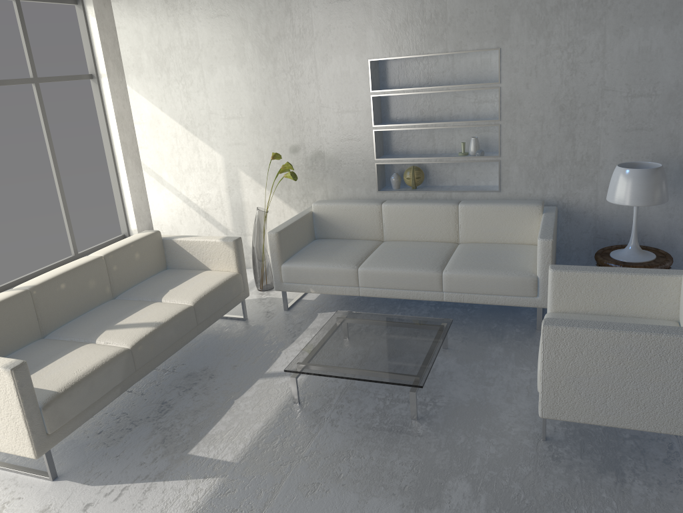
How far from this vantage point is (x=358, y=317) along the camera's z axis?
3.60m

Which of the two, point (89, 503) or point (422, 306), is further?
point (422, 306)

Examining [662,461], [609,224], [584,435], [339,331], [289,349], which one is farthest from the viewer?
[609,224]

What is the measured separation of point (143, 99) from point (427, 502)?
13.6ft

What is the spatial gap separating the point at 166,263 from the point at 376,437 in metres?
2.21

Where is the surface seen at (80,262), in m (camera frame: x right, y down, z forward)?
(-1.57, 0.04, 3.55)

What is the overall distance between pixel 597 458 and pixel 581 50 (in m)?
2.59

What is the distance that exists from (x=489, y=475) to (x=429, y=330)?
3.40ft

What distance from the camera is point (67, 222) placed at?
19.2 ft

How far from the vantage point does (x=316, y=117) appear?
460cm

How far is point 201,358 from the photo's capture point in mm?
3672

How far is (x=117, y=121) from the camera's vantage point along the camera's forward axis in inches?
244

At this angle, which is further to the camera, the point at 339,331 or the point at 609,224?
the point at 609,224

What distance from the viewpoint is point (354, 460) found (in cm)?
261

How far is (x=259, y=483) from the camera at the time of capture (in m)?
2.51

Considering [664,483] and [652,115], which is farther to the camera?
[652,115]

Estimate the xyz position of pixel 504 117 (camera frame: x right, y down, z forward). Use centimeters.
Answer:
(113, -97, 411)

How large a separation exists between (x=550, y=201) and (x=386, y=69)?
61.8 inches

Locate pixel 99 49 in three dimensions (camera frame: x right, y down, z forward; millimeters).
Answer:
(-2454, -2096, 5987)

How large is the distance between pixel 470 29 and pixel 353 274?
184 centimetres

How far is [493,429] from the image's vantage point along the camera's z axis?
108 inches

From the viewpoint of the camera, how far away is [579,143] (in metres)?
3.99

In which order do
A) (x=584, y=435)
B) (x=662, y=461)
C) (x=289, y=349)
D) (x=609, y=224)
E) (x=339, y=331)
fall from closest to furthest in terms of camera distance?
(x=662, y=461)
(x=584, y=435)
(x=339, y=331)
(x=289, y=349)
(x=609, y=224)
